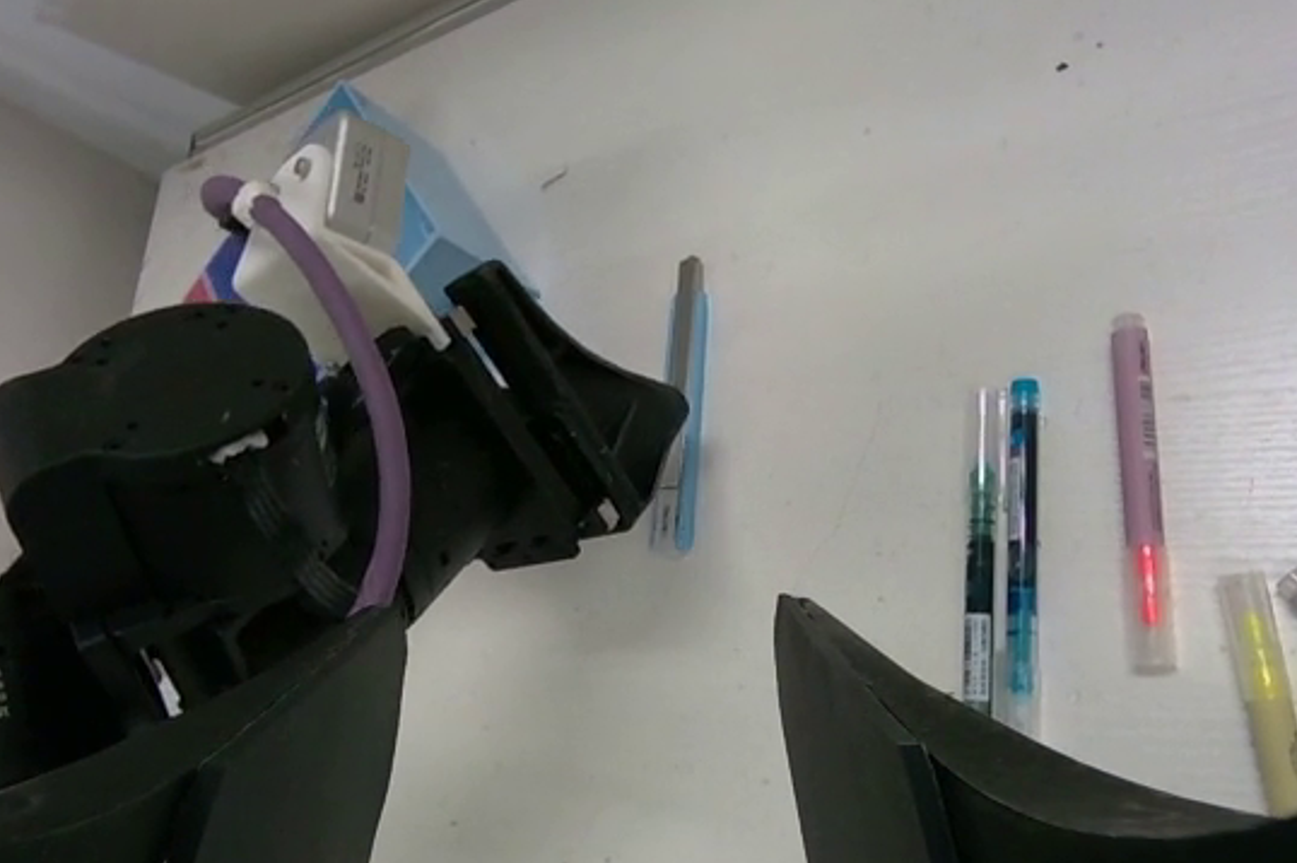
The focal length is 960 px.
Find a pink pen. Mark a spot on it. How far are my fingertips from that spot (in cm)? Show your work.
Where the fingertips would meet: pixel (588, 622), depth ≈ 14.9 cm
Pink pen: pixel (1129, 341), depth ≈ 32.0 cm
Forward = object depth − fingertip depth = 32.0 − 14.9 = 17.1 cm
Right of the fingertips ≈ 17.7 cm
Down from the fingertips ≈ -7.3 cm
Straight-line distance = √(forward² + right² + down²) = √(17.1² + 17.7² + (-7.3)²) = 25.7 cm
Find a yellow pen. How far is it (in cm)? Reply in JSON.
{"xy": [1247, 594], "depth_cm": 28.3}
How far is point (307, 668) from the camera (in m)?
0.113
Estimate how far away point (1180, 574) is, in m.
0.303
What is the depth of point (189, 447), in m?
0.192
